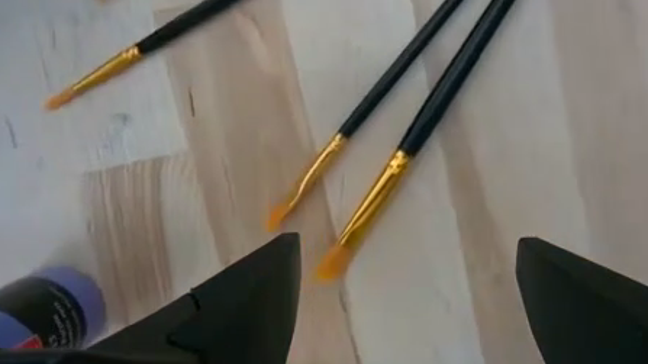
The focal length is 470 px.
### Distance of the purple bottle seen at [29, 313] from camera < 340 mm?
Yep

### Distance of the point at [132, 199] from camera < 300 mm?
Yep

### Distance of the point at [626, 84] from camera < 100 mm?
Nope

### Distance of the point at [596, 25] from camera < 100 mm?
Nope

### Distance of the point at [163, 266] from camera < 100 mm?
Nope

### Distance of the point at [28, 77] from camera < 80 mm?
Nope

